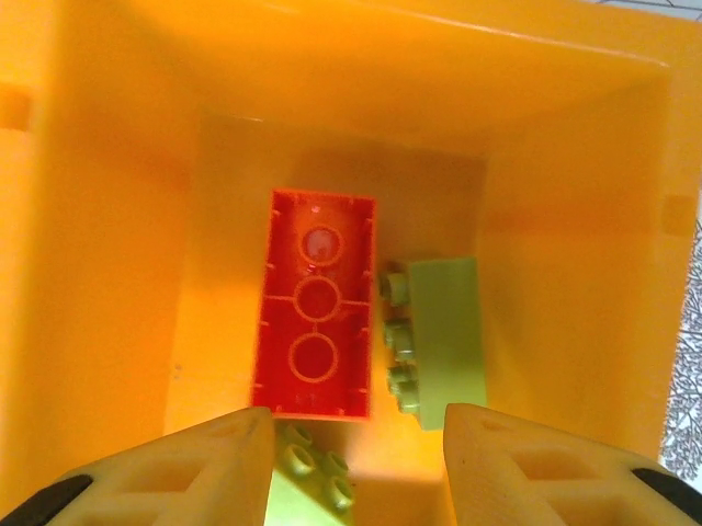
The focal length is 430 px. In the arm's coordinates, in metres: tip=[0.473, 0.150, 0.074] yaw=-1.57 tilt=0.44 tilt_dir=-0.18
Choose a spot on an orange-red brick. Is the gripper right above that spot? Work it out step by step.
Orange-red brick: pixel (315, 318)
Spot straight below the gripper: (352, 398)
Gap right in the image ≈ -0.010 m
Gap up in the image ≈ 0.021 m
Image right, in the arm's axes = (cos(yaw), sin(yaw)) = (cos(-1.57), sin(-1.57)) = (0.001, -1.000)
Image up, in the arm's axes = (-sin(yaw), cos(yaw)) = (1.000, 0.001)
Move = gap right × image right + gap up × image up = -0.010 × (0.001, -1.000) + 0.021 × (1.000, 0.001) = (0.021, 0.010) m
Target = tip + move = (0.473, 0.150) + (0.021, 0.010) = (0.494, 0.160) m
Distance to move = √(0.021² + 0.010²) = 0.023 m
Lined up (within 0.02 m)? 0.023 ≥ 0.02, so no
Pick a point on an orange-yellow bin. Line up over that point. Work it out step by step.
Orange-yellow bin: pixel (570, 219)
Spot straight below the gripper: (352, 398)
Gap right in the image ≈ 0.049 m
Gap up in the image ≈ 0.045 m
Image right, in the arm's axes = (cos(yaw), sin(yaw)) = (cos(-1.57), sin(-1.57)) = (0.001, -1.000)
Image up, in the arm's axes = (-sin(yaw), cos(yaw)) = (1.000, 0.001)
Move = gap right × image right + gap up × image up = 0.049 × (0.001, -1.000) + 0.045 × (1.000, 0.001) = (0.045, -0.049) m
Target = tip + move = (0.473, 0.150) + (0.045, -0.049) = (0.518, 0.101) m
Distance to move = √(0.045² + (-0.049)²) = 0.067 m
Already lined up (within 0.02 m)? 0.067 ≥ 0.02, so no
